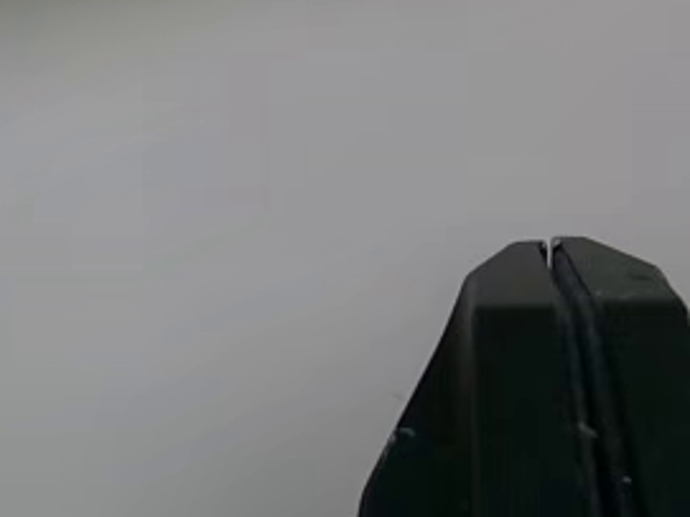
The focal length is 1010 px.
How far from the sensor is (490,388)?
2.70 inches

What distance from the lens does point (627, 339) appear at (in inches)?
2.72

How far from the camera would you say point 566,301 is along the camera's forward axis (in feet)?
0.254

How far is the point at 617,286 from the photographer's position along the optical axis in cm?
7.4

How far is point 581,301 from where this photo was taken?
0.075 meters

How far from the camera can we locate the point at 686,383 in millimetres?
66

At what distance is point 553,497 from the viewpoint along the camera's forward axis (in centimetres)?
6.1

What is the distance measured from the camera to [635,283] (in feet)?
0.246

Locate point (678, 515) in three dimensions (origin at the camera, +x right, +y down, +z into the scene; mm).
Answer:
(20, 15, 59)

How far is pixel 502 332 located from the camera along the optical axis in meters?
0.073
